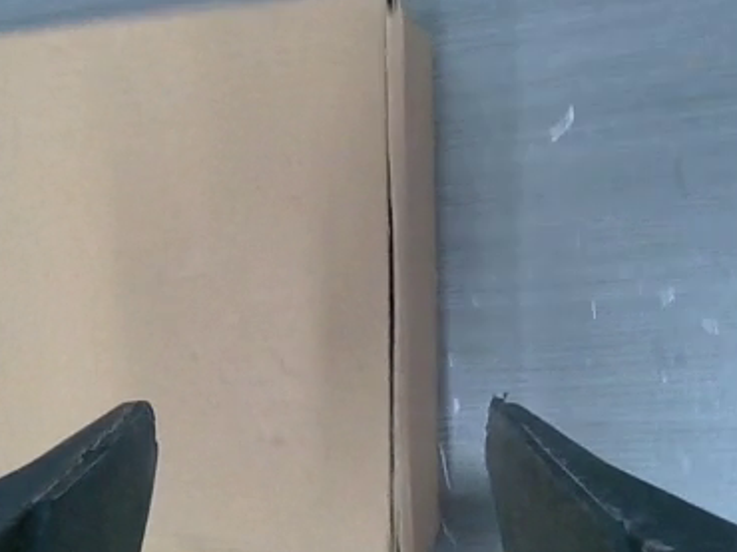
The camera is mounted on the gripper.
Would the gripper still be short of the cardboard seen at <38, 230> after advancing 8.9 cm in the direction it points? yes
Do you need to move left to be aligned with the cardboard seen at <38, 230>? yes
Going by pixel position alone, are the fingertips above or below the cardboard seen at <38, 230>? below
